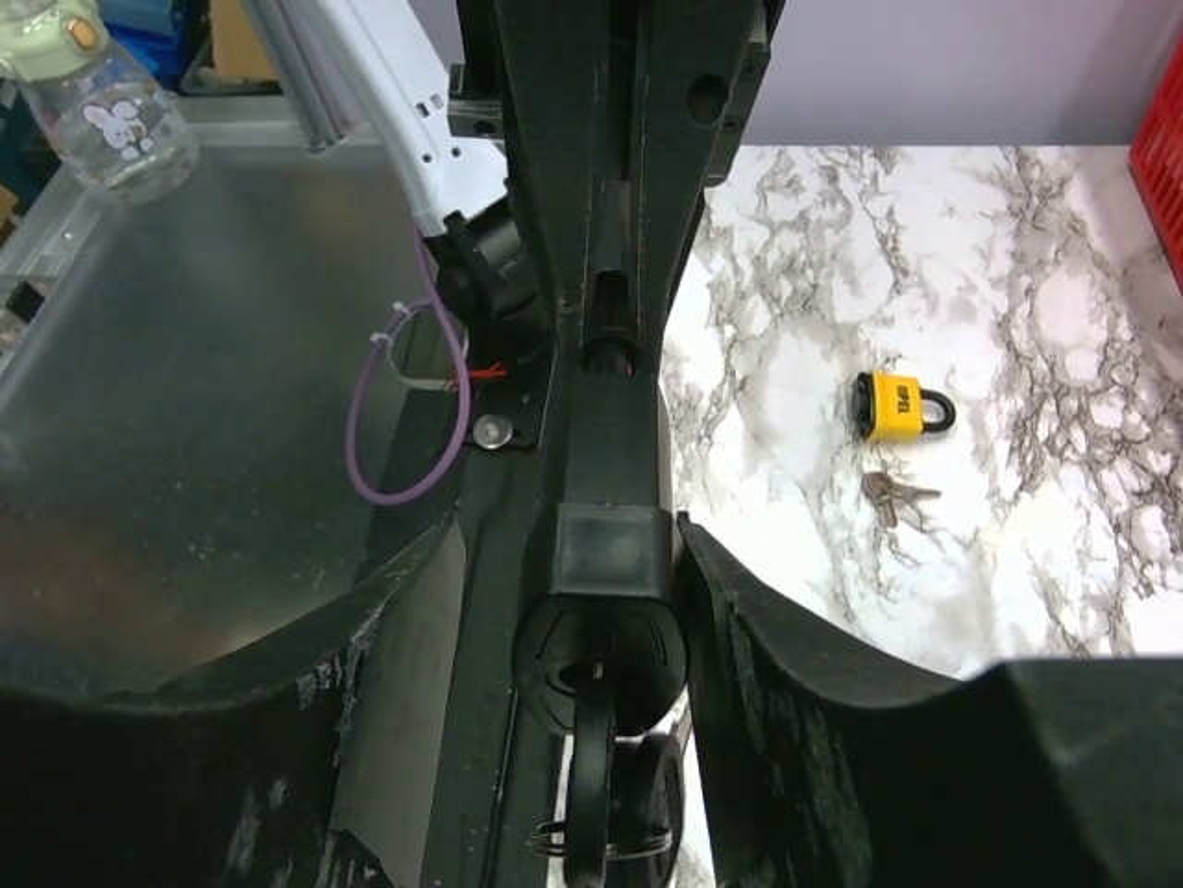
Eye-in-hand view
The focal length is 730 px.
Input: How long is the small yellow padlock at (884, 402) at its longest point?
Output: 74 millimetres
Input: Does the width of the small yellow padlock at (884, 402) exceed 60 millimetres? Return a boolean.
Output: false
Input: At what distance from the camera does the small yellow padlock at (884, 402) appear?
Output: 503 millimetres
